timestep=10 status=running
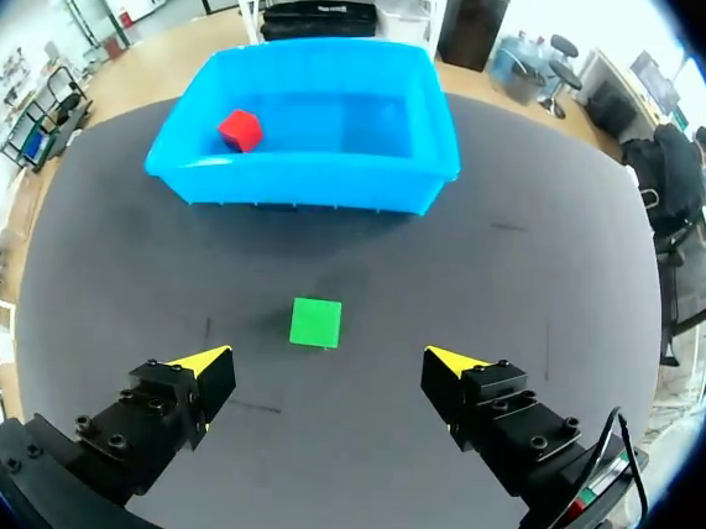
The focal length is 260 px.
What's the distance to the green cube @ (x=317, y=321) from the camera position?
Approximately 162 millimetres
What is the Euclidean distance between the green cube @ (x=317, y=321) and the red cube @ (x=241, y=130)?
Approximately 180 millimetres
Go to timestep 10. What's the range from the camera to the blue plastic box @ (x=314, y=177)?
Approximately 167 millimetres
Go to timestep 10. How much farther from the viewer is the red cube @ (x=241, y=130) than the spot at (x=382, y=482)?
Approximately 46 millimetres
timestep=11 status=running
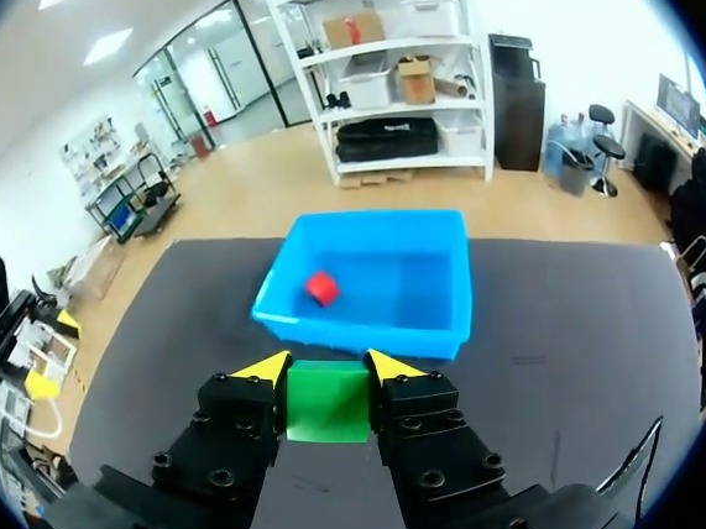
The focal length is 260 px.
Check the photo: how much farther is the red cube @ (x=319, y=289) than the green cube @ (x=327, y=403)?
Approximately 237 millimetres
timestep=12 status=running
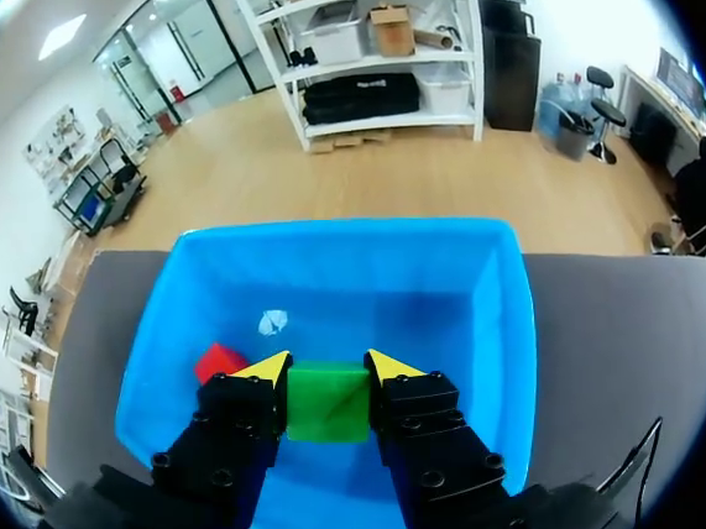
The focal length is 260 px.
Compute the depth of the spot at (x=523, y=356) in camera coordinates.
Approximately 86 millimetres
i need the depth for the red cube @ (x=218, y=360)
Approximately 153 millimetres
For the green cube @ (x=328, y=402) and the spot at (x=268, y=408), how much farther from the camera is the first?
Approximately 23 millimetres
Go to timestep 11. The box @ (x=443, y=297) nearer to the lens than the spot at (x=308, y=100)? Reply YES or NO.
YES
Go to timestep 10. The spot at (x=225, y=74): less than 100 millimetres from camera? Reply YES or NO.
NO
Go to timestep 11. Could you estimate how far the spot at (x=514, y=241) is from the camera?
Approximately 337 millimetres
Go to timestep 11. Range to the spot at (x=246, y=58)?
Approximately 2472 millimetres
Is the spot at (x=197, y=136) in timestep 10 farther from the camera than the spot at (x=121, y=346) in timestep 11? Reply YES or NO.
NO
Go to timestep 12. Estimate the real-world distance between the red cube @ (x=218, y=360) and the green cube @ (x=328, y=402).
Approximately 106 millimetres
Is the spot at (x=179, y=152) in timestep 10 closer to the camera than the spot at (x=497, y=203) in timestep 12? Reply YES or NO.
YES
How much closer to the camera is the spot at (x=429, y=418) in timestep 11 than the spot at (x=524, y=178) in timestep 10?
163 millimetres
